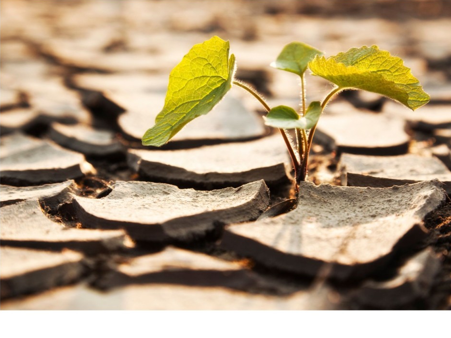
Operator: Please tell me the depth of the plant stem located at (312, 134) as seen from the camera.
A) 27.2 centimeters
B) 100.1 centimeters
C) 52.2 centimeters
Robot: A)
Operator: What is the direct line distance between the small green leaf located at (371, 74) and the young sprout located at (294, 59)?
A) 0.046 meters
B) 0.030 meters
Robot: B)
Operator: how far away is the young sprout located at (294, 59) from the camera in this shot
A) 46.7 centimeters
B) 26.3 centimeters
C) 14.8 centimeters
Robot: B)
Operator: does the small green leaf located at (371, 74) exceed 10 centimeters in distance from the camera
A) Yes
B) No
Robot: A)
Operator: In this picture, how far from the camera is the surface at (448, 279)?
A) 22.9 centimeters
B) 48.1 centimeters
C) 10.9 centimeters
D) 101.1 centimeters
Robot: A)
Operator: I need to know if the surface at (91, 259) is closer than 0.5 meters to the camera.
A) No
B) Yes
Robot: B)
